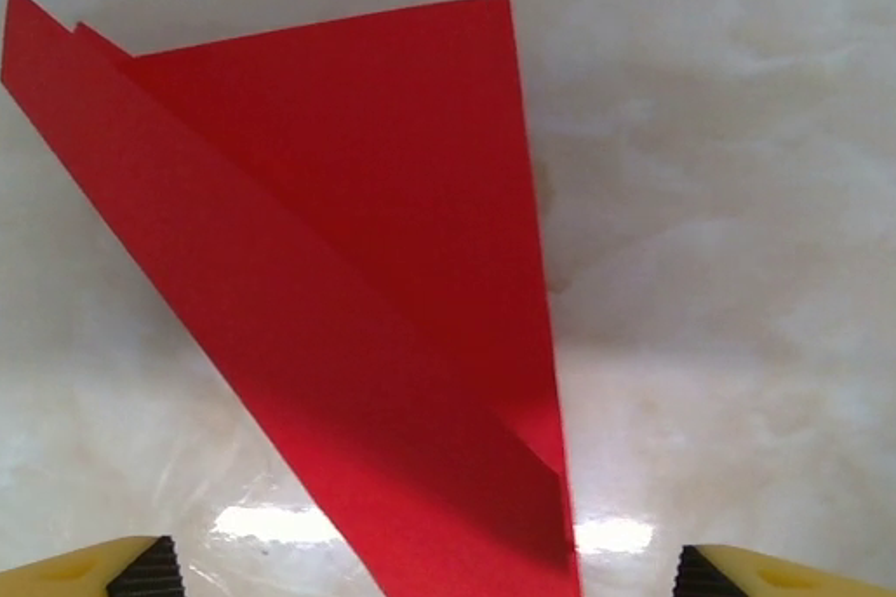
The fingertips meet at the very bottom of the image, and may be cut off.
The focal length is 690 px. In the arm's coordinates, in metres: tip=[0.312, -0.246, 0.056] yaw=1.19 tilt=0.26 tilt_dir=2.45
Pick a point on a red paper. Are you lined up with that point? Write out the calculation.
Red paper: at (315, 187)
Where the gripper would land: (412, 473)
Offset right in the picture ≈ -0.016 m
Offset up in the picture ≈ 0.052 m
Picture right, in the arm's axes = (cos(yaw), sin(yaw)) = (cos(1.19), sin(1.19)) = (0.372, 0.928)
Picture up, in the arm's axes = (-sin(yaw), cos(yaw)) = (-0.928, 0.372)
Move = offset right * picture right + offset up * picture up = -0.016 * (0.372, 0.928) + 0.052 * (-0.928, 0.372) = (-0.054, 0.004) m
Goal = tip + move = (0.312, -0.246) + (-0.054, 0.004) = (0.258, -0.242) m
Distance to move = sqrt((-0.054)^2 + 0.004^2) = 0.054 m
Lined up (within 0.02 m)? 0.054 >= 0.02, so no
